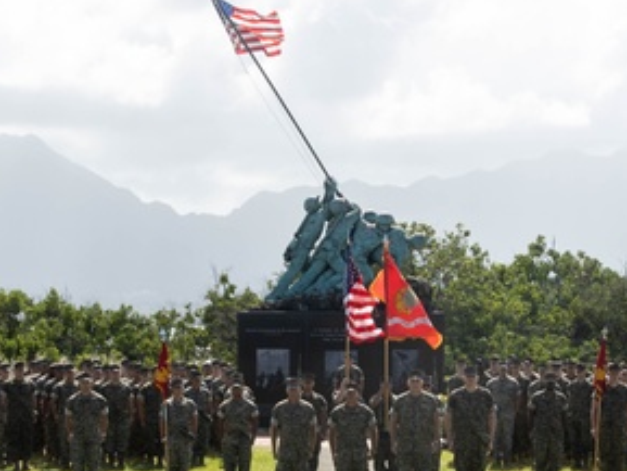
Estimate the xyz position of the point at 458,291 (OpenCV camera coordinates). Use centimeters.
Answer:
(480, 188, 4661)

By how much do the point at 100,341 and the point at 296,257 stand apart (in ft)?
46.7

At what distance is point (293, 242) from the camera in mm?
31726

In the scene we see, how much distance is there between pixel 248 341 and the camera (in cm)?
2989

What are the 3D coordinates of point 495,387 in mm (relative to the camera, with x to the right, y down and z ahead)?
(2887, 2408, 22284)

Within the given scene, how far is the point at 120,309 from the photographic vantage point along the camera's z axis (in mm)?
44195

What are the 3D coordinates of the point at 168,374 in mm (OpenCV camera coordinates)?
(-2237, 2154, 21900)

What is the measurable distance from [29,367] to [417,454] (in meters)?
9.61

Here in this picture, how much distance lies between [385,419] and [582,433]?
5530 mm

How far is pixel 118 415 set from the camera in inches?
907

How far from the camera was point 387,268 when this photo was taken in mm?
18758

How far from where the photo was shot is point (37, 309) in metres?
44.8

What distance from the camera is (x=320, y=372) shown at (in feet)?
95.7

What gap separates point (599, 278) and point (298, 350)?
77.3 feet

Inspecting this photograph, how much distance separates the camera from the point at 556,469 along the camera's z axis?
1901 cm

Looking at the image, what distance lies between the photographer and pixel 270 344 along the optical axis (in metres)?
29.7

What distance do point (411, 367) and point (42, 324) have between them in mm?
17596

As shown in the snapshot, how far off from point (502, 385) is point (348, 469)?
20.1 ft
